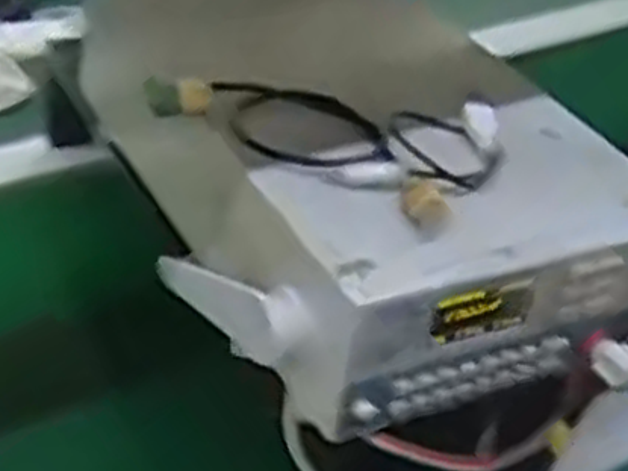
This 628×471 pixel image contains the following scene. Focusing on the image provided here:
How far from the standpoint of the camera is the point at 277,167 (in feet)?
1.818

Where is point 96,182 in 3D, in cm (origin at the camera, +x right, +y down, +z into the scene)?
(-14.4, -3.5, 72.9)

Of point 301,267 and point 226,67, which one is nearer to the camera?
point 301,267

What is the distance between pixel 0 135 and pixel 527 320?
52.6 cm

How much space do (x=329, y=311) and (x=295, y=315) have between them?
0.025 meters

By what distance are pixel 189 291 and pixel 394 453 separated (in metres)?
0.139

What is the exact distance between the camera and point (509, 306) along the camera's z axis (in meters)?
0.553

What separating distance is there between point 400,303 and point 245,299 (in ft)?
0.273

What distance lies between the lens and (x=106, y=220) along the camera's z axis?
2.442 feet

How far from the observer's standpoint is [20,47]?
97.8 centimetres

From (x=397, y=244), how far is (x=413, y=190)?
0.037 meters

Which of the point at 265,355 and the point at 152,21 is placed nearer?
the point at 265,355

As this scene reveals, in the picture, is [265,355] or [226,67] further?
[226,67]

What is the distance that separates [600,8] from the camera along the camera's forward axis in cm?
139.5

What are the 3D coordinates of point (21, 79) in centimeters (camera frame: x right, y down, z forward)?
(-24.7, -13.1, 93.2)

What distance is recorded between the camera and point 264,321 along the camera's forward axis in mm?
542

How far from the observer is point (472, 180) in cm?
58.9

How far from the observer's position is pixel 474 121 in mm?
611

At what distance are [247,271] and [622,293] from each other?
7.56 inches

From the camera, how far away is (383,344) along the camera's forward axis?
0.515 m

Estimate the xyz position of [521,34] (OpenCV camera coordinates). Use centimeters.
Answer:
(26.5, -25.8, 147.2)
